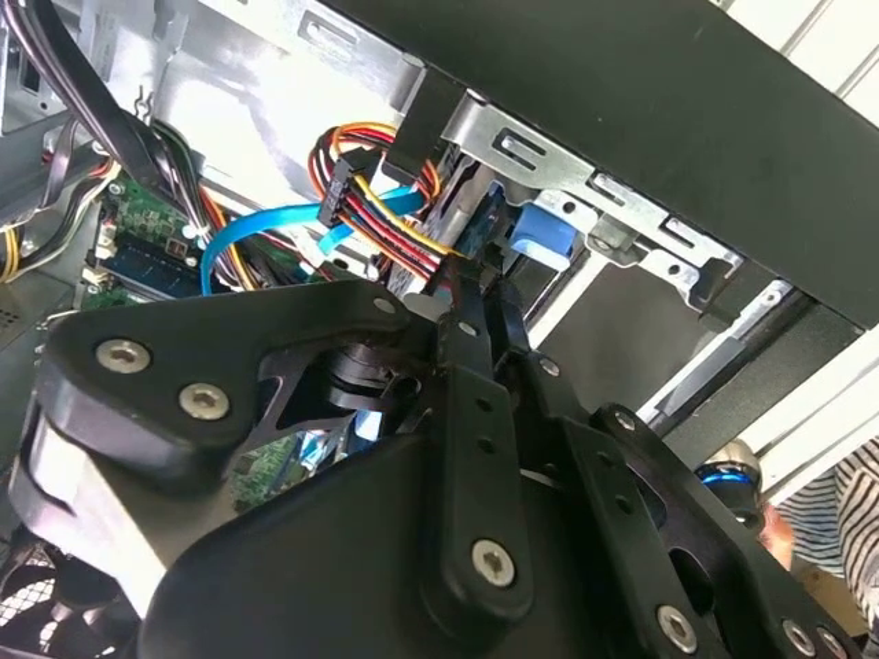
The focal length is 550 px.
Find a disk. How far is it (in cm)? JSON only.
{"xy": [536, 234], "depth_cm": 14.5}
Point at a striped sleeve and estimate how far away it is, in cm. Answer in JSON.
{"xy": [846, 512], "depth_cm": 62.8}
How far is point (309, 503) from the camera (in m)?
0.07
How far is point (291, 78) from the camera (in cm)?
27.4
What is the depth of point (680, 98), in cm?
11.0
